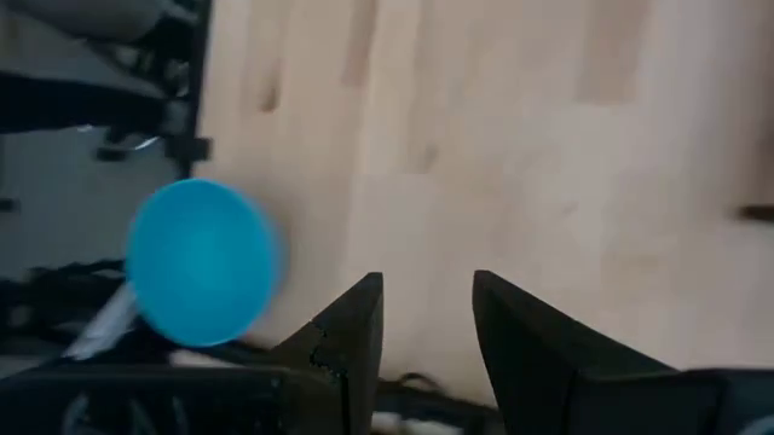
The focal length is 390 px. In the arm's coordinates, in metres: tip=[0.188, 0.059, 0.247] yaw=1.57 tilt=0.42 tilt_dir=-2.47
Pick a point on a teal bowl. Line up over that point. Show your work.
Teal bowl: at (206, 249)
Where the gripper would land: (477, 231)
Gap right in the image: about -0.263 m
Gap up in the image: about -0.020 m
Image right, in the arm's axes = (cos(yaw), sin(yaw)) = (cos(1.57), sin(1.57)) = (0.001, 1.000)
Image up, in the arm's axes = (-sin(yaw), cos(yaw)) = (-1.000, 0.001)
Move = gap right * image right + gap up * image up = -0.263 * (0.001, 1.000) + (-0.020) * (-1.000, 0.001) = (0.020, -0.263) m
Target = tip + move = (0.188, 0.059) + (0.020, -0.263) = (0.208, -0.204) m
Length of the move = sqrt(0.020^2 + (-0.263)^2) = 0.264 m
Lined up before moving (within 0.02 m)? 0.264 >= 0.02, so no
